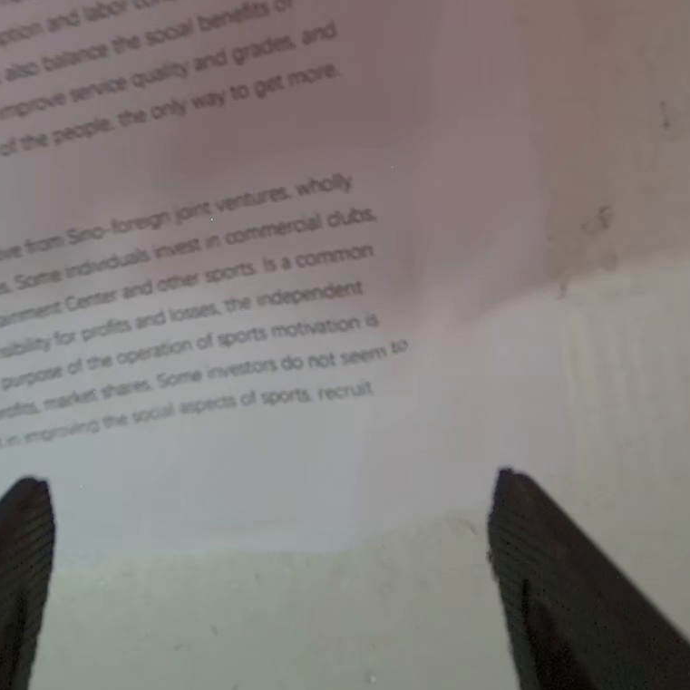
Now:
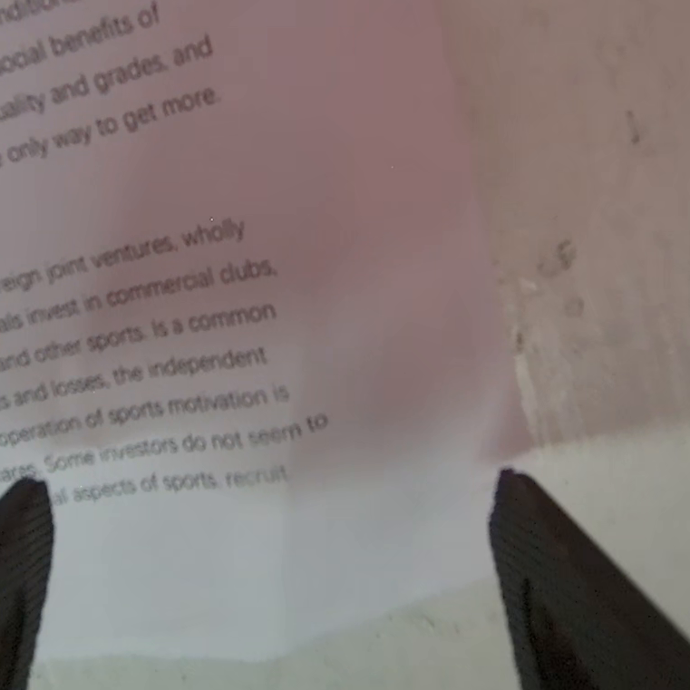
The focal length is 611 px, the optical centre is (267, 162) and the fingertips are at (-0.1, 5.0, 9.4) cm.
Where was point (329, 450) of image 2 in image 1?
[409, 370]
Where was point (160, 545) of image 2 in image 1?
[253, 453]
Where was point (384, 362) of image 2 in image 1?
[458, 298]
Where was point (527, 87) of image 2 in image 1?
[583, 77]
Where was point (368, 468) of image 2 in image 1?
[438, 387]
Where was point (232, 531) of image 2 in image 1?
[318, 439]
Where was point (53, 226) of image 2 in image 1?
[184, 174]
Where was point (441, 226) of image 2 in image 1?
[509, 188]
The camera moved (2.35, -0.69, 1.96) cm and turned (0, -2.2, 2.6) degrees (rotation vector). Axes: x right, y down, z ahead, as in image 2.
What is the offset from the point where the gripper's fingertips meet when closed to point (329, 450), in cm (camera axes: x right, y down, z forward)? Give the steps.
In image 1: (409, 370)
Lens distortion: small
With the camera's turn undone = (409, 370) rotated by (0, 2.2, -2.6) degrees = (443, 365)
Shift in x = 443 − 329 = 114 px
Pixels from centre = 443 − 267 = 176 px
Depth = (focal length × move right − pixels from centre × move ahead) / shift = (611 × 2.35 − 176 × 1.96) / 114 = (1435.85 − 344.96) / 114 = 1090.89 / 114 = 9.6 cm
Right of the camera ≈ 1.0 cm
Down from the camera ≈ 4.3 cm
From the fingertips = (right, down, depth) − fingertips = (1.0, 4.3, 9.6) − (-0.1, 5.0, 9.4) = (1.1, -0.7, 0.2) cm
Between the fingers? maybe
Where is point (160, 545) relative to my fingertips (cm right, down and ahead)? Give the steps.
In image 1: (253, 453)
Lens distortion: small
With the camera's turn undone = (253, 453) rotated by (0, 2.2, -2.6) degrees = (290, 453)
Shift in x = 290 − 160 = 130 px
Pixels from centre = 290 − 267 = 23 px
Depth = (focal length × move right − pixels from centre × move ahead) / shift = (611 × 2.35 − 23 × 1.96) / 130 = (1435.85 − 45.08) / 130 = 1390.77 / 130 = 10.7 cm
Right of the camera ≈ -1.9 cm
Down from the camera ≈ 6.3 cm
From the fingertips = (right, down, depth) − fingertips = (-1.9, 6.3, 10.7) − (-0.1, 5.0, 9.4) = (-1.8, 1.3, 1.3) cm
Between the fingers? maybe
